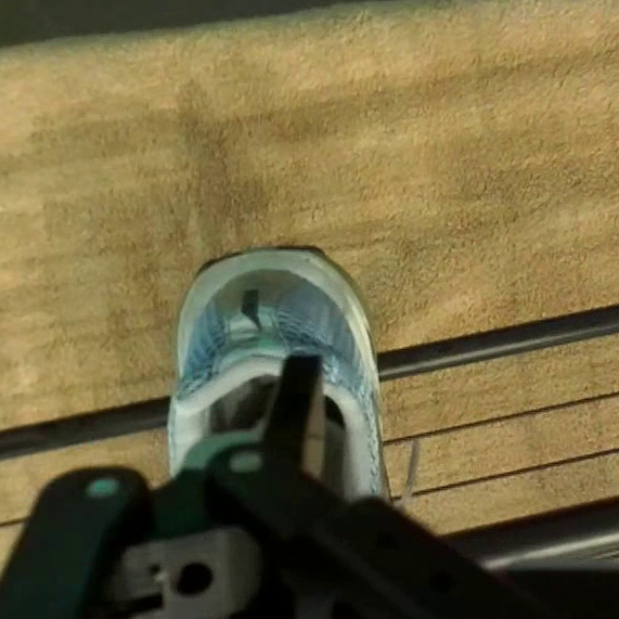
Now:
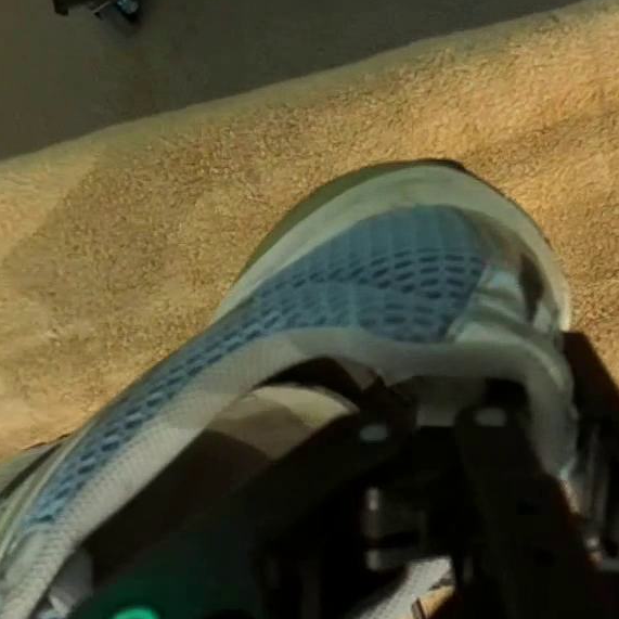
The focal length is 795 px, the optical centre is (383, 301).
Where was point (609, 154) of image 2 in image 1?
[481, 107]
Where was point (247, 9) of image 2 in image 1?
out of view
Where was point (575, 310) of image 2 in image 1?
[448, 222]
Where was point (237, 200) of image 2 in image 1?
[185, 108]
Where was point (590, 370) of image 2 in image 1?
on the gripper
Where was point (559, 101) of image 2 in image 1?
[448, 61]
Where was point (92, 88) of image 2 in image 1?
out of view
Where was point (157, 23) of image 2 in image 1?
out of view
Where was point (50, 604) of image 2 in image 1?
moved
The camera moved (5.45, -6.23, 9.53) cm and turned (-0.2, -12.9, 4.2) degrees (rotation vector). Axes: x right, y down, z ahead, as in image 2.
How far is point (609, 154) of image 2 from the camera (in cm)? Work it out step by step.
In image 1: (481, 107)
Lens distortion: small
With the camera's turn undone = (481, 107) rotated by (0.2, 12.9, -4.2) degrees = (655, 80)
Shift in y = 80 - 154 = -74 px
Pixels from centre = 80 - 301 = -221 px
Depth = (focal length * move down - pixels from centre * move ahead) / shift = (795 * (-6.23) - (-221) * 9.53) / (-74) = (-4952.85 - (-2106.13)) / (-74) = -2846.72 / (-74) = 38.5 cm
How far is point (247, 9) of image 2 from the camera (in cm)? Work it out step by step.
In image 1: out of view, so can't triangulate
Depth by eye: about 112.4 cm
